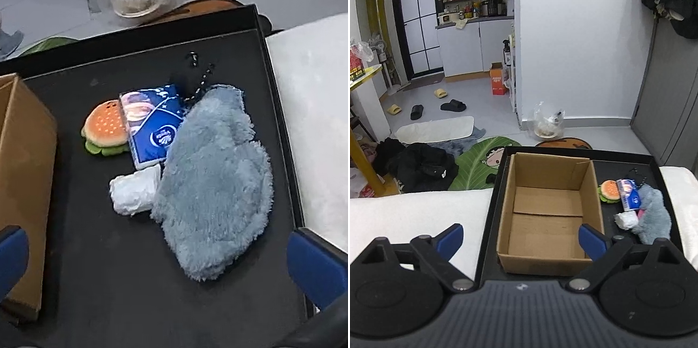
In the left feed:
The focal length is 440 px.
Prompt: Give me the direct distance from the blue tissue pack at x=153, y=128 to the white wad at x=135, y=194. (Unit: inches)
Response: 2.5

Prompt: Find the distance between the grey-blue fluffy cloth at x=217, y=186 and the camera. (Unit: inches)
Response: 12.1

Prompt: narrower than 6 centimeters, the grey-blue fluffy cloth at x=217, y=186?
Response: No.

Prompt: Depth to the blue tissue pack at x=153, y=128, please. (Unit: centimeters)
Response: 38.5

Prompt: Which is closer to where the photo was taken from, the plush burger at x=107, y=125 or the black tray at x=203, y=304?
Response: black tray

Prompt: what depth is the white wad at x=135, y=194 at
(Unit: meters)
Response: 0.351

